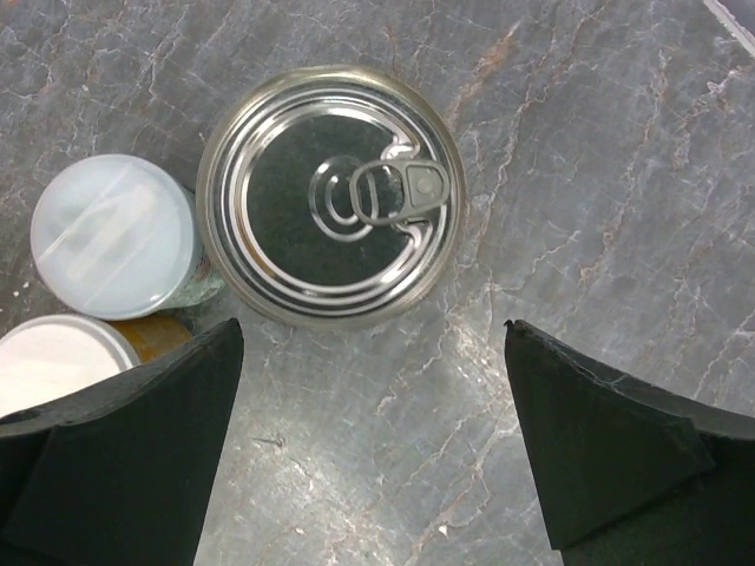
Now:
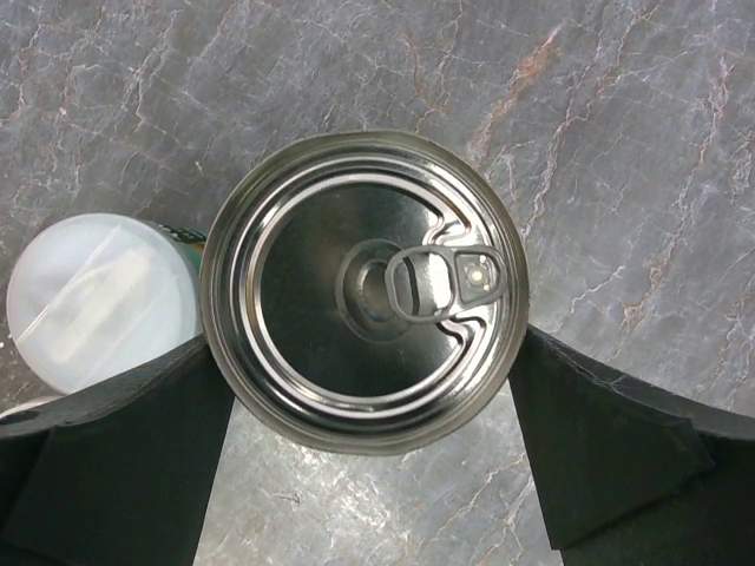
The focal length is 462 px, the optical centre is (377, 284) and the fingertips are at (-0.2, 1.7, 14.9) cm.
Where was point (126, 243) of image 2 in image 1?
[136, 178]
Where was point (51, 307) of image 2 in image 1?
[68, 232]
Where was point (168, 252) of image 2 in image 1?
[171, 187]
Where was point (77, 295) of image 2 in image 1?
[91, 222]
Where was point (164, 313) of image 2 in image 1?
[165, 238]
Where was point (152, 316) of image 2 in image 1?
[154, 242]
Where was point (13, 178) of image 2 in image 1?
[37, 145]
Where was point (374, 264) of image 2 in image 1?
[341, 177]
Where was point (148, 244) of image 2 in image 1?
[154, 179]
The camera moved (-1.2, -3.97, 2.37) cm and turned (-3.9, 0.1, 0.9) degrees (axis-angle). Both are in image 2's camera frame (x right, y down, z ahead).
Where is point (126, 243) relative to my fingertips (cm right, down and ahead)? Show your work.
Match in image 1: (136, 178)
Lens distortion: small
Without the rotation = (136, 178) rotated by (3.9, -0.1, -0.9) degrees = (129, 148)
Disparity in y = 148 - 243 = -95 px
Pixels from centre = 148 - 284 = -136 px
Depth = (focal length * move down - pixels from centre * move ahead) / disparity = (462 * (-3.97) - (-136) * 2.37) / (-95) = (-1834.14 - (-322.32)) / (-95) = -1511.82 / (-95) = 15.9 cm
Right of the camera = (x - centre x) * depth / focal length = (126 - 377) * 15.9 / 462 = -8.6 cm
Down from the camera = (y - centre y) * depth / focal length = (243 - 284) * 15.9 / 462 = -1.4 cm
From the fingertips = (right, down, depth) - fingertips = (-8.6, -1.4, 15.9) - (-0.2, 1.7, 14.9) = (-8.4, -3.1, 1.0) cm
Between the fingers? no
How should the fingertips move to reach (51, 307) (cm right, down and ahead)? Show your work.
Match in image 1: (68, 232)
Lens distortion: small
Without the rotation = (68, 232) rotated by (3.9, -0.1, -0.9) degrees = (63, 205)
Disparity in y = 205 - 307 = -102 px
Pixels from centre = 205 - 284 = -79 px
Depth = (focal length * move down - pixels from centre * move ahead) / disparity = (462 * (-3.97) - (-79) * 2.37) / (-102) = (-1834.14 - (-187.23)) / (-102) = -1646.91 / (-102) = 16.1 cm
Right of the camera = (x - centre x) * depth / focal length = (51 - 377) * 16.1 / 462 = -11.4 cm
Down from the camera = (y - centre y) * depth / focal length = (307 - 284) * 16.1 / 462 = 0.8 cm
From the fingertips = (right, down, depth) - fingertips = (-11.4, 0.8, 16.1) - (-0.2, 1.7, 14.9) = (-11.2, -0.9, 1.2) cm
Between the fingers? no
